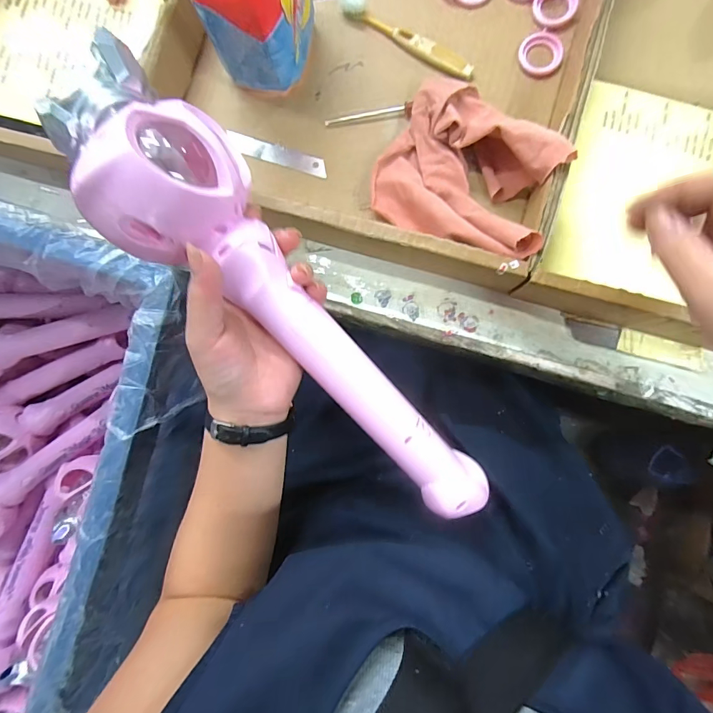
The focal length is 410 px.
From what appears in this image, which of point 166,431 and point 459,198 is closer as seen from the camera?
point 459,198

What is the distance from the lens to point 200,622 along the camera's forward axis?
0.897 ft

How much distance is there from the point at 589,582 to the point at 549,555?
0.072 m

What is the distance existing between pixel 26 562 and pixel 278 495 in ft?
1.784

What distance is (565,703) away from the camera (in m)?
0.212

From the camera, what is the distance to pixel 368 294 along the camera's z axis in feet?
1.207

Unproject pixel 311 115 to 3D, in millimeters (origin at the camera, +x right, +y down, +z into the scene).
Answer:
(-41, -223, 379)

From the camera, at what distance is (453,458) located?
1.000 ft

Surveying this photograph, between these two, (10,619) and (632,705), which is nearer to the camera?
(632,705)

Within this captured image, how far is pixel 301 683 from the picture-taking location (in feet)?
0.569

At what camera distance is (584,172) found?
34.5 cm

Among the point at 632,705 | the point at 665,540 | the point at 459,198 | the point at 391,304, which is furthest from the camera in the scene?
the point at 665,540

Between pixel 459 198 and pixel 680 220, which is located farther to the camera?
pixel 459 198

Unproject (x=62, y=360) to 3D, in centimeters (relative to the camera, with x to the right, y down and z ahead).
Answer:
(-44.5, 0.6, 61.9)

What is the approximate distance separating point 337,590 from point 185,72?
443 mm

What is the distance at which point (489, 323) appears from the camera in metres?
0.358

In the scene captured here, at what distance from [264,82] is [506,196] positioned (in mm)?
234

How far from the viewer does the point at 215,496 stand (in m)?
0.296

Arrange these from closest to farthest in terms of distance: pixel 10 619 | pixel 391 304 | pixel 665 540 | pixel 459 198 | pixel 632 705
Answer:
pixel 632 705, pixel 459 198, pixel 391 304, pixel 10 619, pixel 665 540

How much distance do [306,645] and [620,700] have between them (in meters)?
0.175

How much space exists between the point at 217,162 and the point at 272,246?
0.053 meters

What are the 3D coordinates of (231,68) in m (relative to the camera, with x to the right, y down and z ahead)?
(-0.108, -0.250, 0.354)

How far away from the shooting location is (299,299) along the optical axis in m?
0.263
